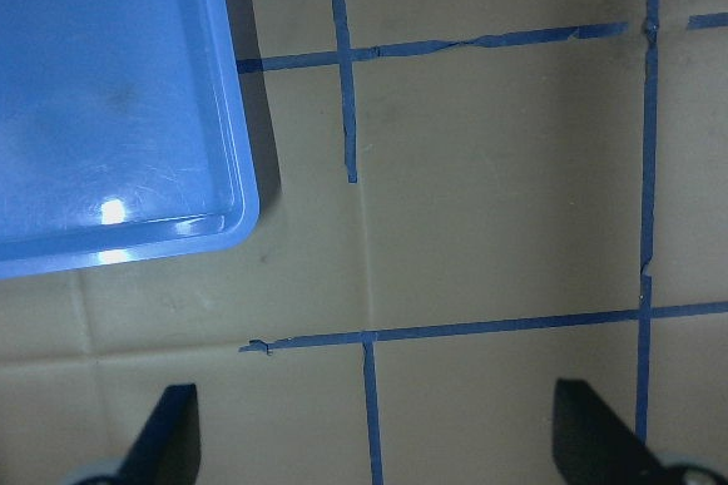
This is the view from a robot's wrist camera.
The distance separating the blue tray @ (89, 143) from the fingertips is 39 centimetres.
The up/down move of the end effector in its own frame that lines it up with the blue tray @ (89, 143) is 6 centimetres up.
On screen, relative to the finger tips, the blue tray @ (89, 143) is higher.
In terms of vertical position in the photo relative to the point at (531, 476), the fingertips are further up.
